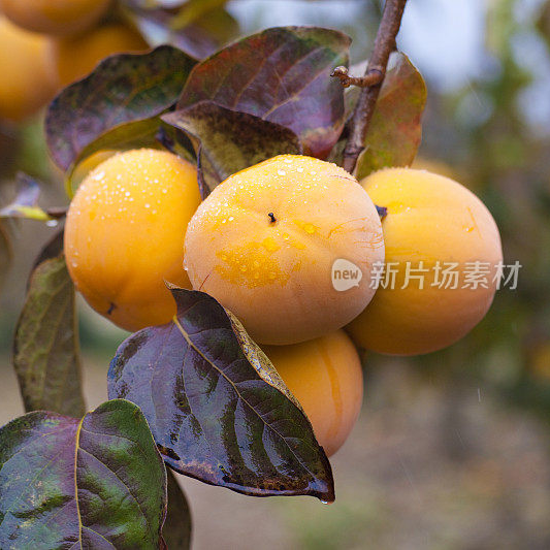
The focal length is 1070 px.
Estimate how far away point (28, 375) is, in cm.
49.3
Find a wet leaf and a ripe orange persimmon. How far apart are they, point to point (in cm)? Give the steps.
Wet leaf: at (219, 403), depth: about 38.2 cm
Ripe orange persimmon: at (286, 248), depth: about 38.5 cm
Offset in the image plane: about 6.1 cm
Depth offset = 38.5 - 38.2 = 0.3 cm
Distance = sqrt(offset in the image plane^2 + depth offset^2) = sqrt(6.1^2 + 0.3^2) = 6.1 cm
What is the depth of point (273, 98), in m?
0.45
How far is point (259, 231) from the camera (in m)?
0.39
